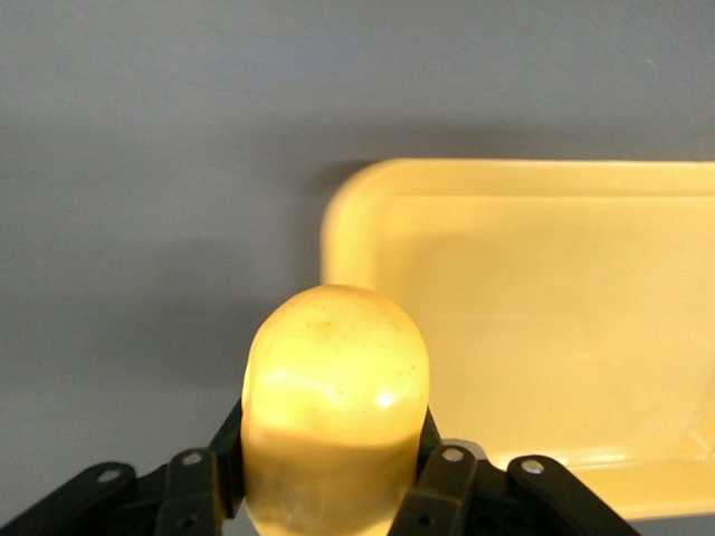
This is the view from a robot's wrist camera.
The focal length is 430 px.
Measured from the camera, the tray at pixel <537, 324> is 25.8 centimeters away.
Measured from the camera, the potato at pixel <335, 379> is 11.1 centimeters away.
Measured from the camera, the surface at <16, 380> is 24.8 centimeters away.
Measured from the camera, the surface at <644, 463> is 31.1 centimeters away.
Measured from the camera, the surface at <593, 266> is 24.4 centimeters away.
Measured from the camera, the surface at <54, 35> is 17.8 centimeters away.
